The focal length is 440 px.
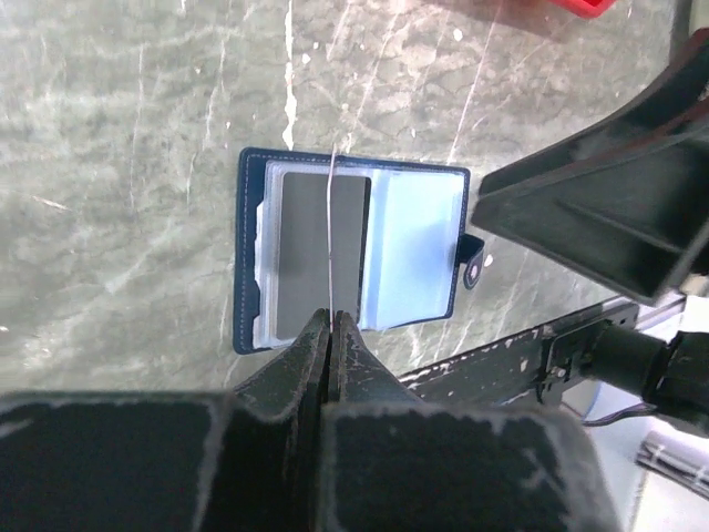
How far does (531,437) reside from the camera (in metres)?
0.032

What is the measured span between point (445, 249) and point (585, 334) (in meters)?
0.250

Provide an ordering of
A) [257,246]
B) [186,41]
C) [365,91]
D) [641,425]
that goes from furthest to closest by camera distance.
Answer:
[641,425]
[365,91]
[257,246]
[186,41]

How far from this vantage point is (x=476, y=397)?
36.8 cm

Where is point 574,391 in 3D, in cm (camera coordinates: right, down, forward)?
(24.3, 13.5, 47.3)

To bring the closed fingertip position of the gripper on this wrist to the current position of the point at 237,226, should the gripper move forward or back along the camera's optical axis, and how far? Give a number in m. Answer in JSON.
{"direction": "forward", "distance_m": 0.061}

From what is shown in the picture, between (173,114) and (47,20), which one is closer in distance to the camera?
(47,20)

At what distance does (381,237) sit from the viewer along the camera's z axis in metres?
0.251

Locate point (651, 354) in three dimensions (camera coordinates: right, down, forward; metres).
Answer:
(0.285, 0.081, 0.410)

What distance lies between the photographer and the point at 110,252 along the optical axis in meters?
0.180

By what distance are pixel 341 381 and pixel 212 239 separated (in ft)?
0.458

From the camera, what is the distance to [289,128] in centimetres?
21.5

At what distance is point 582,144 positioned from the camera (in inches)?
7.72

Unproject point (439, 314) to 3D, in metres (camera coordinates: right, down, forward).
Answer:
(0.059, 0.031, 0.300)

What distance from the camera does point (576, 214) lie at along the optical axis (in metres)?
0.176

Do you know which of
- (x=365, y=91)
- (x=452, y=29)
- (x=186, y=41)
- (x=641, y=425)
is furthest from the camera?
(x=641, y=425)

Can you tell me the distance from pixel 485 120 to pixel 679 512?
76.9cm

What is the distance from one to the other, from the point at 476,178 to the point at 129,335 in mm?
230

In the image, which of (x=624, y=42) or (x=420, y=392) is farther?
(x=624, y=42)

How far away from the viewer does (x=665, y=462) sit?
665 mm

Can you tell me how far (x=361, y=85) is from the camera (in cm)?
23.4

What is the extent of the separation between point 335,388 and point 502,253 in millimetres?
291

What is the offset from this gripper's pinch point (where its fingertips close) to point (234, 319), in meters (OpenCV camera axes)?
(-0.062, 0.007, 0.070)

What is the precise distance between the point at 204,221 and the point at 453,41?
188 mm

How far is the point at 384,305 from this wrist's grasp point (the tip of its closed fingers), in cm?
11.8

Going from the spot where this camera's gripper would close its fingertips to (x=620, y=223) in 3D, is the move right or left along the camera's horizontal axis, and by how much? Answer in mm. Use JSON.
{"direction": "right", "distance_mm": 103}

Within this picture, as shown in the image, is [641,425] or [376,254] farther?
[641,425]
